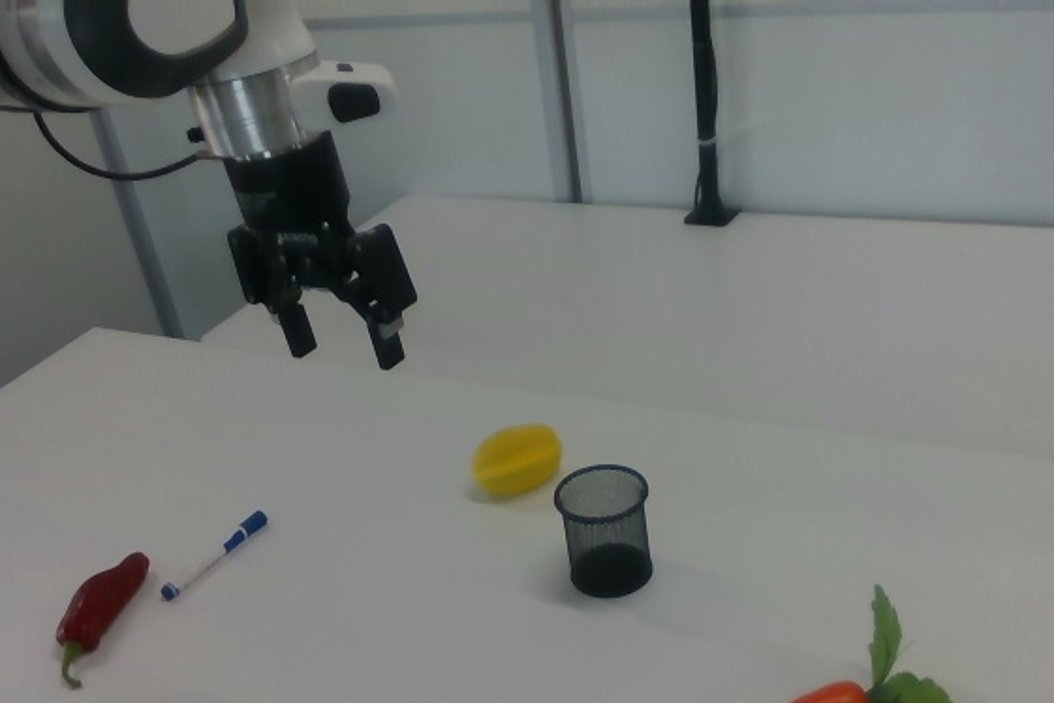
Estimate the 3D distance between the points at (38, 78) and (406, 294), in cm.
26.0
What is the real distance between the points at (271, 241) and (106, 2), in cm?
22.5
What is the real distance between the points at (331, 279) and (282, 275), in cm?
4.9
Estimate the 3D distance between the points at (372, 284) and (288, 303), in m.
0.112
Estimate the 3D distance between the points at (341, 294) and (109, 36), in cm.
22.9
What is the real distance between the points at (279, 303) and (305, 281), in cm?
4.1
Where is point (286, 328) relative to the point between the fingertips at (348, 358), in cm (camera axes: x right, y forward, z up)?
-4.8, 0.5, 2.3
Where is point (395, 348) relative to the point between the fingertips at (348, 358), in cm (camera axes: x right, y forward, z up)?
4.1, -4.1, 0.3
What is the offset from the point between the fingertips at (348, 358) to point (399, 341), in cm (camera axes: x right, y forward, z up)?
4.3, -3.9, 0.9
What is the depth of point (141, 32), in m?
0.626
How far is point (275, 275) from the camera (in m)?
0.823
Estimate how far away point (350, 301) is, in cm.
79.9
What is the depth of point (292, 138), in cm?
73.5
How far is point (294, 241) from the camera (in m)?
0.801
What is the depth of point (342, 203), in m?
0.782
